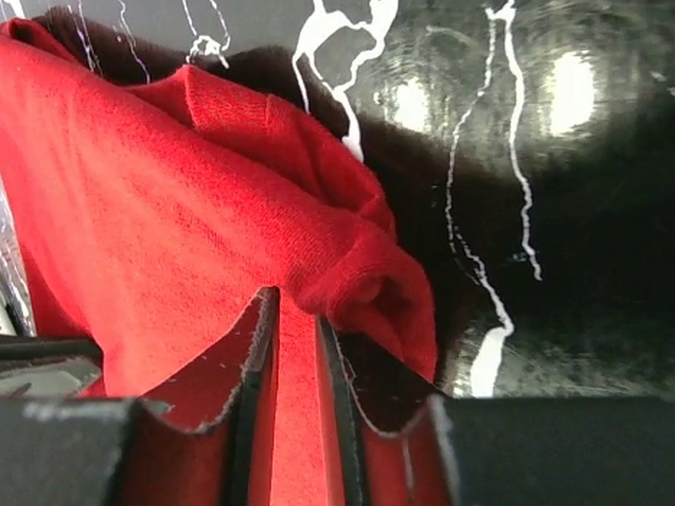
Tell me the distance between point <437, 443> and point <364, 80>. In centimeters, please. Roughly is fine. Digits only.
10

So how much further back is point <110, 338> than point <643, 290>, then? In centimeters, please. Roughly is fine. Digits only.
17

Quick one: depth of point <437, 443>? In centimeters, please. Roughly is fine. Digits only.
4

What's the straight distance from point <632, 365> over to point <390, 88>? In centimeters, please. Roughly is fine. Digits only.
7

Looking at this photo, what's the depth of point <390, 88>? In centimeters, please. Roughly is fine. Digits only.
12

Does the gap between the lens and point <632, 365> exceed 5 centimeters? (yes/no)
yes

